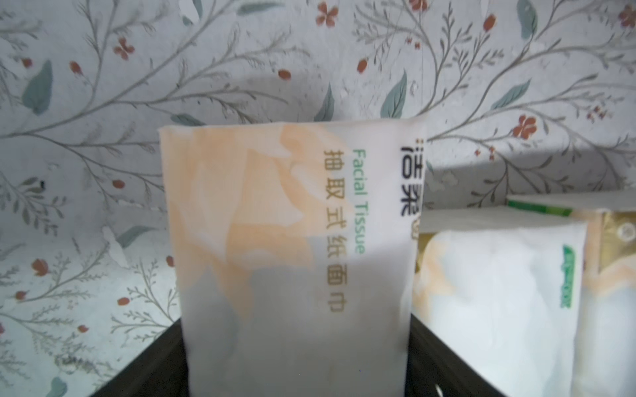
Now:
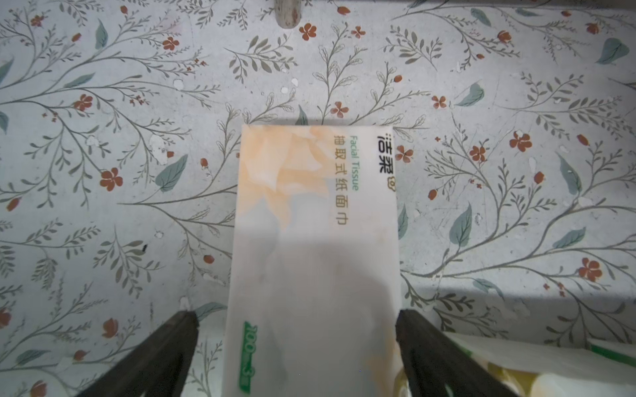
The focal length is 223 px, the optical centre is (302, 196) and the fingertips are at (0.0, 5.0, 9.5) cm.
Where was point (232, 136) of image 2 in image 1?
[100, 22]
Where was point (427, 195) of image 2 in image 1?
[356, 67]
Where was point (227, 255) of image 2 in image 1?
[138, 176]
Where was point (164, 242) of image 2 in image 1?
[62, 174]
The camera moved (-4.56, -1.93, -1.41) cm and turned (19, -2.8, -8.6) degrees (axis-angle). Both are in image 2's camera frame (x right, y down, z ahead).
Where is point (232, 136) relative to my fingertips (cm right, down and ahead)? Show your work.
Same point in image 1: (100, 22)
Lens distortion: small
Without the rotation = (100, 22) rotated by (-19, 2.8, 8.6) degrees = (169, 103)
Disparity in x = 169 − 232 = -63 px
Pixels from centre = 169 − 302 = -133 px
Depth = (focal length × move right − pixels from centre × move ahead) ÷ disparity = (223 × (-4.56) − (-133) × (-1.41)) ÷ (-63) = (-1016.88 − 187.53) ÷ (-63) = -1204.41 ÷ (-63) = 19.1 cm
Right of the camera ≈ -6.0 cm
Down from the camera ≈ -4.9 cm
From the fingertips = (right, down, depth) − fingertips = (-6.0, -4.9, 19.1) − (0.0, 5.0, 9.5) = (-6.0, -9.9, 9.6) cm
Is that point where the fingertips would close? no
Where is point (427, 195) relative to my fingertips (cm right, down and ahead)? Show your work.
Same point in image 1: (356, 67)
Lens distortion: small
Without the rotation = (356, 67) rotated by (-19, 2.8, 8.6) degrees = (373, 160)
Disparity in x = 373 − 427 = -54 px
Pixels from centre = 373 − 302 = 71 px
Depth = (focal length × move right − pixels from centre × move ahead) ÷ disparity = (223 × (-4.56) − 71 × (-1.41)) ÷ (-54) = (-1016.88 − (-100.11)) ÷ (-54) = -916.77 ÷ (-54) = 17.0 cm
Right of the camera = (x − centre x) × depth ÷ focal length = (427 − 302) × 17.0 ÷ 223 = 9.5 cm
Down from the camera = (y − centre y) × depth ÷ focal length = (195 − 196) × 17.0 ÷ 223 = -0.1 cm
From the fingertips = (right, down, depth) − fingertips = (9.5, -0.1, 17.0) − (0.0, 5.0, 9.5) = (9.5, -5.1, 7.5) cm
Is that point where the fingertips would close? no
